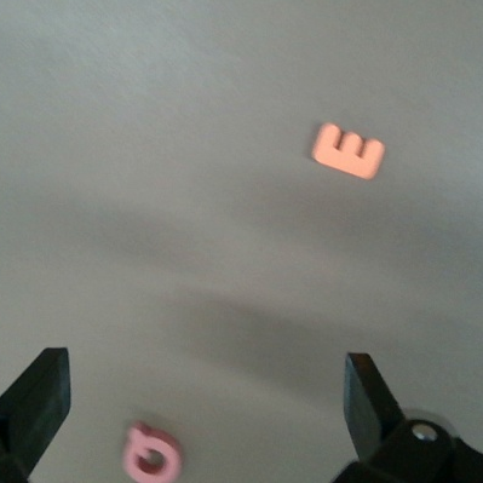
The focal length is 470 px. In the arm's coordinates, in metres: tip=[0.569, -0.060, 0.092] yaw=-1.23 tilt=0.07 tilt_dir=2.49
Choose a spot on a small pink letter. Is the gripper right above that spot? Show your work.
Small pink letter: pixel (150, 453)
Spot straight below the gripper: (229, 286)
Error right in the picture: about -0.051 m
Error up in the picture: about -0.105 m
Picture right, in the arm's axes = (cos(yaw), sin(yaw)) = (cos(-1.23), sin(-1.23)) = (0.334, -0.942)
Picture up, in the arm's axes = (-sin(yaw), cos(yaw)) = (0.942, 0.334)
Move = error right * picture right + error up * picture up = -0.051 * (0.334, -0.942) + (-0.105) * (0.942, 0.334) = (-0.116, 0.013) m
Target = tip + move = (0.569, -0.060) + (-0.116, 0.013) = (0.453, -0.047) m
Distance to move = sqrt((-0.116)^2 + 0.013^2) = 0.117 m
Lined up (within 0.02 m)? 0.117 >= 0.02, so no
